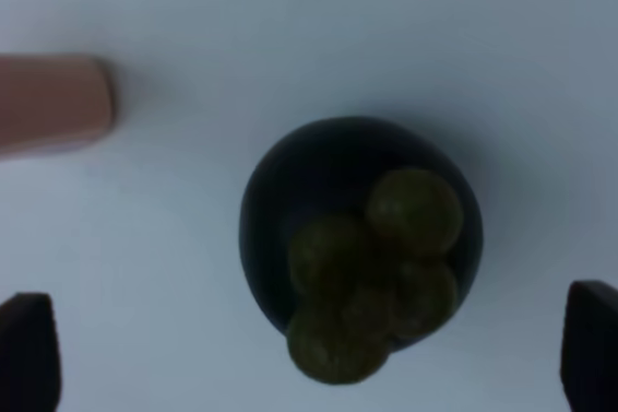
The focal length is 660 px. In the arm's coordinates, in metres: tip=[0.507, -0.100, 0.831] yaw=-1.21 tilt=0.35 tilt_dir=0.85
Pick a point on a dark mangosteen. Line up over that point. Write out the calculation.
Dark mangosteen: at (360, 237)
Where the gripper would land: (318, 281)
Error right in the image ≈ 0.009 m
Error up in the image ≈ 0.009 m
Image right, in the arm's axes = (cos(yaw), sin(yaw)) = (cos(-1.21), sin(-1.21)) = (0.353, -0.936)
Image up, in the arm's axes = (-sin(yaw), cos(yaw)) = (0.936, 0.353)
Move = error right × image right + error up × image up = 0.009 × (0.353, -0.936) + 0.009 × (0.936, 0.353) = (0.012, -0.005) m
Target = tip + move = (0.507, -0.100) + (0.012, -0.005) = (0.519, -0.105) m
Distance to move = √(0.012² + (-0.005)²) = 0.013 m
Lined up to begin with (within 0.02 m)? 0.013 < 0.02, so yes
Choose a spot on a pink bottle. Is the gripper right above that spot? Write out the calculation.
Pink bottle: at (22, 106)
Where the gripper would land: (318, 281)
Error right in the image ≈ -0.076 m
Error up in the image ≈ 0.036 m
Image right, in the arm's axes = (cos(yaw), sin(yaw)) = (cos(-1.21), sin(-1.21)) = (0.353, -0.936)
Image up, in the arm's axes = (-sin(yaw), cos(yaw)) = (0.936, 0.353)
Move = error right × image right + error up × image up = -0.076 × (0.353, -0.936) + 0.036 × (0.936, 0.353) = (0.007, 0.084) m
Target = tip + move = (0.507, -0.100) + (0.007, 0.084) = (0.514, -0.016) m
Distance to move = √(0.007² + 0.084²) = 0.084 m
Lined up (within 0.02 m)? 0.084 ≥ 0.02, so no
